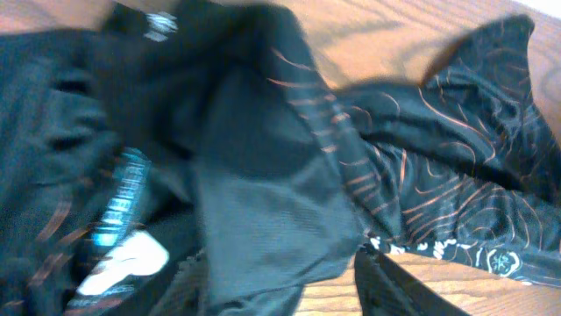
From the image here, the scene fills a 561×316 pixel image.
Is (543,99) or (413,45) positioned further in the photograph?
(543,99)

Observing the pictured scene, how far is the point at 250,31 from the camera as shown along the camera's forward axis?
182mm

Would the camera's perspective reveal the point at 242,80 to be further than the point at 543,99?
No

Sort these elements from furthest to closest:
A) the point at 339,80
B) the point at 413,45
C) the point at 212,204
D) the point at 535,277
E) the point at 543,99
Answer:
the point at 543,99, the point at 535,277, the point at 413,45, the point at 339,80, the point at 212,204

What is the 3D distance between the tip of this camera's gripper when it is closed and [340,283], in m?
0.18

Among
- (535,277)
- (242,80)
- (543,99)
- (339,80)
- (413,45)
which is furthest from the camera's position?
(543,99)

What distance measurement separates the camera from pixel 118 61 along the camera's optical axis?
0.17 m

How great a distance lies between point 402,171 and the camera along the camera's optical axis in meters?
0.24

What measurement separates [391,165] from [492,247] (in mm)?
160

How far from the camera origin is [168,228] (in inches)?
6.75

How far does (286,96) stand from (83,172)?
0.13 meters

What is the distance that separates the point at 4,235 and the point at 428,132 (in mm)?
323

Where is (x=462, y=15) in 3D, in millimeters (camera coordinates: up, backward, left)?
(150, -295, -188)

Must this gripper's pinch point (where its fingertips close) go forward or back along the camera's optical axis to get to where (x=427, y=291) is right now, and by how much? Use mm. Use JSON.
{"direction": "back", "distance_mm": 33}

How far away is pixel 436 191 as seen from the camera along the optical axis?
258 mm

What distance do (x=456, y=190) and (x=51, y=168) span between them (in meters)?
0.31

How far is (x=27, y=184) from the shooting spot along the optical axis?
156 millimetres

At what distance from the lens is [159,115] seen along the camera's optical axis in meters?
0.17

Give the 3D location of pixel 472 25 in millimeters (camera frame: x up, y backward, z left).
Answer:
(144, -303, -204)

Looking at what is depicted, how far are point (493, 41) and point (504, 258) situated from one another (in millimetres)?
238

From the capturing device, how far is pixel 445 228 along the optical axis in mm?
268

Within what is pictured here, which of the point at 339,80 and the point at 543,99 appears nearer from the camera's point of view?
the point at 339,80

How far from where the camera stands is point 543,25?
1.156 feet

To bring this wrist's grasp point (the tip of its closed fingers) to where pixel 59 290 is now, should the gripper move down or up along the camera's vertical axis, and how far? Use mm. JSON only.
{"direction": "down", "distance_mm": 44}

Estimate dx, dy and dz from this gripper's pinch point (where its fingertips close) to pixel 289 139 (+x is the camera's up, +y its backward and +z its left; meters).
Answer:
(0.045, -0.069, -0.005)

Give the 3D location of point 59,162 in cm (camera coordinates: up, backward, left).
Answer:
(-0.2, -16.1, 12.8)

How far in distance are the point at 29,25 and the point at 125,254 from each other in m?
0.14
